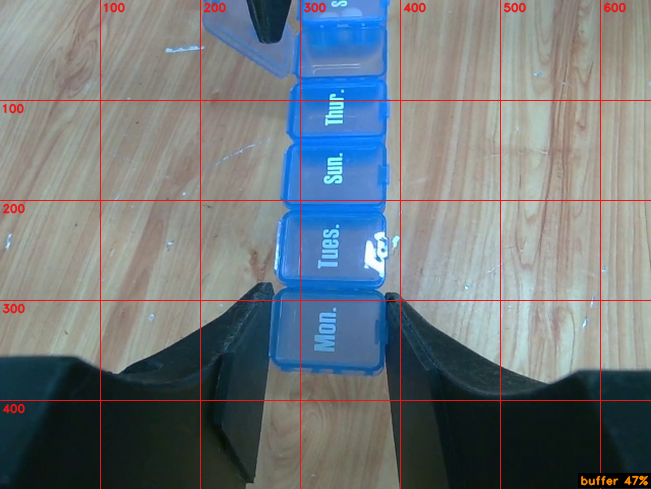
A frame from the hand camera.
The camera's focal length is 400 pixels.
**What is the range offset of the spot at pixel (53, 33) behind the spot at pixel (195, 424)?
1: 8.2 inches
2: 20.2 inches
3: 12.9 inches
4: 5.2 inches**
1

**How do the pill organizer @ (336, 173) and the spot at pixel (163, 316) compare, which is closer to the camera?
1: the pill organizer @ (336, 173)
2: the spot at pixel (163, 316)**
1

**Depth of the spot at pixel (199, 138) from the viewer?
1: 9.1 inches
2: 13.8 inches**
1

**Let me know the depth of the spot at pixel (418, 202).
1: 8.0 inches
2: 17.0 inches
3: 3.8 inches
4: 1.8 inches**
1

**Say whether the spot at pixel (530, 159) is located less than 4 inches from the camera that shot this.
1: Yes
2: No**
2

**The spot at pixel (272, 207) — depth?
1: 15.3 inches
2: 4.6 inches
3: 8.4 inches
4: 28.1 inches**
3

